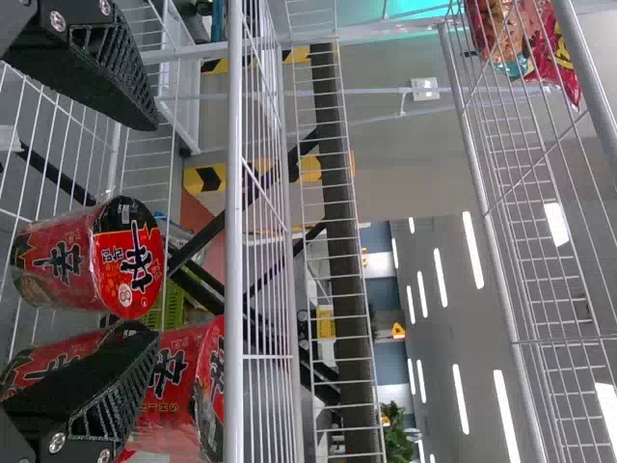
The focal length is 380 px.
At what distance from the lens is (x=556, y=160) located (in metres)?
1.729

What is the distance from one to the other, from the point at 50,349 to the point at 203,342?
0.533ft

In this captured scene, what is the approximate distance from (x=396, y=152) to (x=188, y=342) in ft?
4.765

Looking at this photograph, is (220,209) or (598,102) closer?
(598,102)

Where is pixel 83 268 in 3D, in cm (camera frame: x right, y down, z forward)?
(-21.9, 3.8, 36.1)

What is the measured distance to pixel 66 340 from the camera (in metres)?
0.383

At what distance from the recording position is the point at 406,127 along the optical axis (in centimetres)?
168.5

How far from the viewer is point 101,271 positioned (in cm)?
37.4

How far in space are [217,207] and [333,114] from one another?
1406 millimetres

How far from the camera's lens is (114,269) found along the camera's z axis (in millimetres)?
392

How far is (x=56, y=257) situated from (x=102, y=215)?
58 mm

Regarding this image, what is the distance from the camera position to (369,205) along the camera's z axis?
2.084m

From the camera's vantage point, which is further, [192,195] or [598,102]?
[192,195]

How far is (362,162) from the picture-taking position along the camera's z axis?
5.450 feet

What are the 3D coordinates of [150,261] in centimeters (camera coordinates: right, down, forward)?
(-19.5, 3.9, 45.6)

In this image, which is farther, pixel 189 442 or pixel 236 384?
pixel 189 442

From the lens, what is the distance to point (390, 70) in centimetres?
179.9
